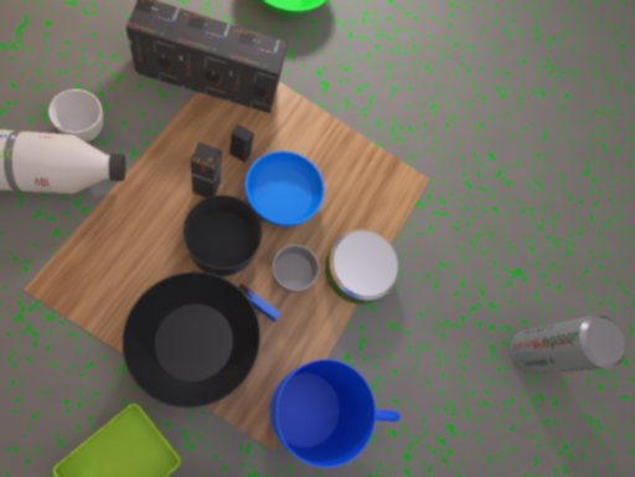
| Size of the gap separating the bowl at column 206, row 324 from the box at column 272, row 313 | 10 mm |
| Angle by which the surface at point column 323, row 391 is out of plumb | 90 deg |
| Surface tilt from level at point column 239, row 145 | 90 deg |
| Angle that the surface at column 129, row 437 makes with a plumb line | 90 deg |
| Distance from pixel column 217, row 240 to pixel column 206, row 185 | 65 mm |
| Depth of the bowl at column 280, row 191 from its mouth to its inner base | 22 mm |
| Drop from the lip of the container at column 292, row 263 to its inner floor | 21 mm |
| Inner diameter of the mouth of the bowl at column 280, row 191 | 90 mm |
